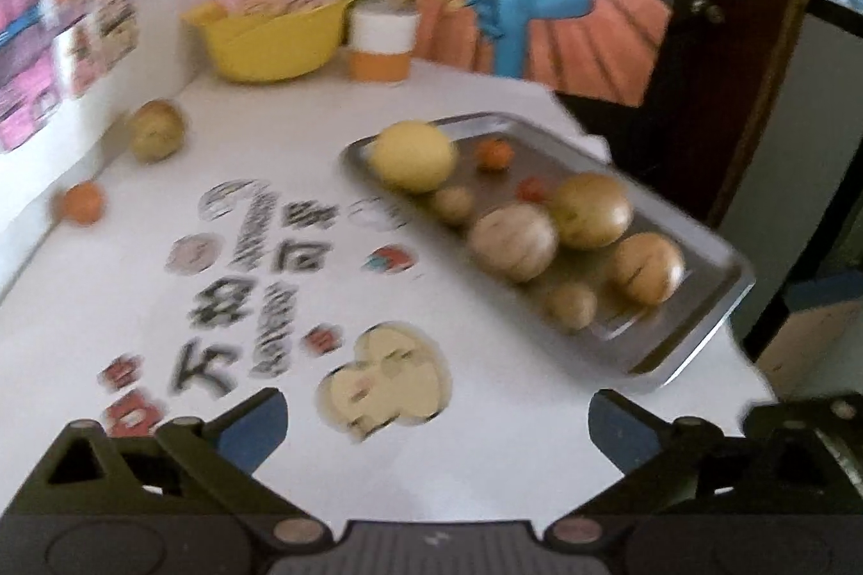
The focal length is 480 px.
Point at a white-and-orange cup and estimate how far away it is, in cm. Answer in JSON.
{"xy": [383, 38], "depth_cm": 49.8}
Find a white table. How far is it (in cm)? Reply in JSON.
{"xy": [486, 89], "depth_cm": 58.5}
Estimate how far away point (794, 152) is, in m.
0.651
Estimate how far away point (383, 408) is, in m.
0.211
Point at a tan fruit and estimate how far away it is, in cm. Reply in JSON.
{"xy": [158, 130], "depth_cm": 32.5}
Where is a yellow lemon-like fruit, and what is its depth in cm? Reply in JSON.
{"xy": [413, 153], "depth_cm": 32.6}
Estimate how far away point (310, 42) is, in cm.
47.7
